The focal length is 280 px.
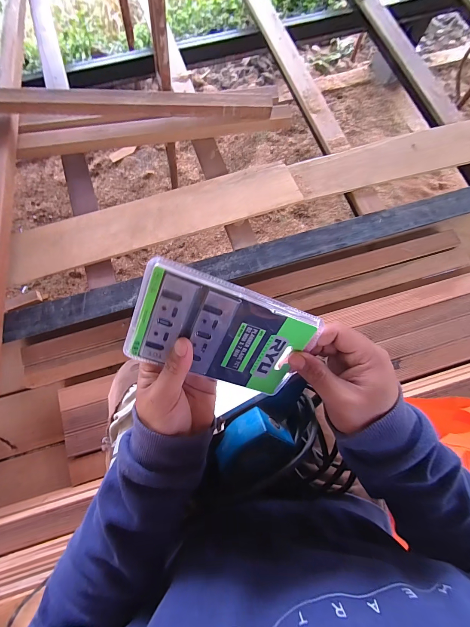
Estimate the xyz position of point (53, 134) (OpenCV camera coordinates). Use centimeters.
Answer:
(-72.2, -70.3, 108.6)

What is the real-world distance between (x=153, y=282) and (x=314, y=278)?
0.850m

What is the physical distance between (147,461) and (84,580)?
13.0 centimetres

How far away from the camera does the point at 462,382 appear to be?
84.2 centimetres

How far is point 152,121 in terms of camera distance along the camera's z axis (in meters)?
1.105

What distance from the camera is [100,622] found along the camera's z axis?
0.230 meters

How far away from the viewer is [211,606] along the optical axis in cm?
21.1

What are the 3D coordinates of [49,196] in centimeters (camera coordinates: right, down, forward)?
(-140.4, -87.3, 203.6)

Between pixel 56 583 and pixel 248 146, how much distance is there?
2.698 metres

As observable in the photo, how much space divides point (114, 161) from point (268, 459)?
2.579m

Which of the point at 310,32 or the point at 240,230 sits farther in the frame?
the point at 310,32

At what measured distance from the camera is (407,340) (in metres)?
0.989

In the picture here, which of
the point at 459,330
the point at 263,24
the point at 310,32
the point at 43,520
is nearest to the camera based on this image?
the point at 43,520

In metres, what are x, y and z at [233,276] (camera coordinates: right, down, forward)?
(-0.011, -0.123, 0.960)

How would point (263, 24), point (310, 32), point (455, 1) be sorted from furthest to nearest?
point (455, 1) > point (310, 32) > point (263, 24)

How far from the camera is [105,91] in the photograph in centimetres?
105.5

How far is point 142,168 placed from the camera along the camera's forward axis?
2221 millimetres

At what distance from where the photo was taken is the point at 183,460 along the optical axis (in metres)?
0.255

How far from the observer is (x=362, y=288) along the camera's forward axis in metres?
1.023

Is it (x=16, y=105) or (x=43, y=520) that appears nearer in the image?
(x=43, y=520)

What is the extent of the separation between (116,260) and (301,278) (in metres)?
1.381

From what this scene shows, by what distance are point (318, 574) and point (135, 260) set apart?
195.8cm

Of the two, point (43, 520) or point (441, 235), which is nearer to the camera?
point (43, 520)
